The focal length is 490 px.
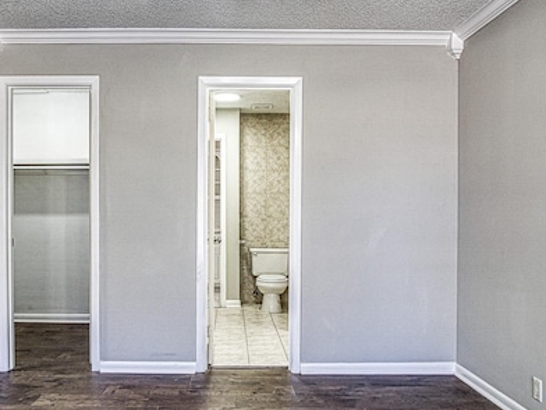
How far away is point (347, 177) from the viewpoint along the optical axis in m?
3.67

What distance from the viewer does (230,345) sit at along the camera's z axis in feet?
14.3

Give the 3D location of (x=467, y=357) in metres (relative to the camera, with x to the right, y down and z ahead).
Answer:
(1.36, 1.07, 3.50)

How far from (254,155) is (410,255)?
317 centimetres

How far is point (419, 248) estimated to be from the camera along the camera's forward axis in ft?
12.1

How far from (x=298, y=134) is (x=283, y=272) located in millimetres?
2801

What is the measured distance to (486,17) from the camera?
3.34 m

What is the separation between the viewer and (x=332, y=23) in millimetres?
3484

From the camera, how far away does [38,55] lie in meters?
3.55

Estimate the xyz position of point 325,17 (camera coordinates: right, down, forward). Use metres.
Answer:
(0.34, -1.23, 3.38)

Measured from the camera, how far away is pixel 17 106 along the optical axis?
5074mm

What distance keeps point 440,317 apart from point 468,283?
339 millimetres

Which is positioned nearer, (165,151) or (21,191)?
(165,151)

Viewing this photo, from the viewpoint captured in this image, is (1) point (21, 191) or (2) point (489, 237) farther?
(1) point (21, 191)

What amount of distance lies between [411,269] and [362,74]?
1462 millimetres

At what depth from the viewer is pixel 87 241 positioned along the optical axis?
5.21 metres

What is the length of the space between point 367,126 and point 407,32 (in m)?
0.71

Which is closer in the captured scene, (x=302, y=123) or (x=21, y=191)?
(x=302, y=123)

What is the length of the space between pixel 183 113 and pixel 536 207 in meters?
2.33

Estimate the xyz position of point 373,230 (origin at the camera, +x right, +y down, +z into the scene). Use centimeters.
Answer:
(73, 19, 366)

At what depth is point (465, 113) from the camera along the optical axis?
143 inches

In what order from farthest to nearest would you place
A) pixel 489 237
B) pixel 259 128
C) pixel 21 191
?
1. pixel 259 128
2. pixel 21 191
3. pixel 489 237

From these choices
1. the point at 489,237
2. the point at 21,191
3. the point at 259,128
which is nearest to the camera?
the point at 489,237
